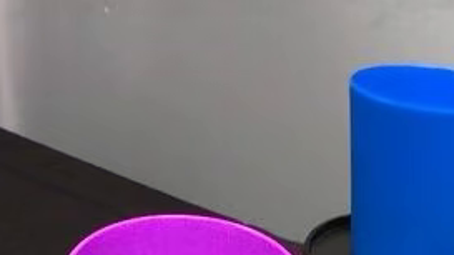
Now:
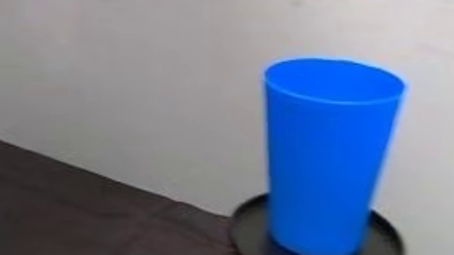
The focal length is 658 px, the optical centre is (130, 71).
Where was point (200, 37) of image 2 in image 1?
[275, 56]
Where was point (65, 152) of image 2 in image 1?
[132, 172]
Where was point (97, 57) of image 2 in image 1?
[167, 75]
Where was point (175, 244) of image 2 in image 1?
out of view
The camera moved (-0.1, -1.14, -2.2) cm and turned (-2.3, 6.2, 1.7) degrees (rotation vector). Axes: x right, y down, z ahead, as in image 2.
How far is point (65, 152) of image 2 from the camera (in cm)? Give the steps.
Match in image 1: (132, 172)
Lens distortion: small
With the camera's turn undone = (132, 172) rotated by (2.3, -6.2, -1.7) degrees = (63, 147)
Disparity in y = 147 - 152 = -5 px, too small to triangulate
Estimated depth ≈ 101.7 cm
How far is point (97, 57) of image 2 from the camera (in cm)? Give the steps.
Match in image 1: (167, 75)
Lens distortion: small
With the camera's turn undone = (167, 75) rotated by (2.3, -6.2, -1.7) degrees = (95, 49)
Disparity in y = 49 - 57 = -8 px, too small to triangulate
Estimated depth ≈ 92.6 cm
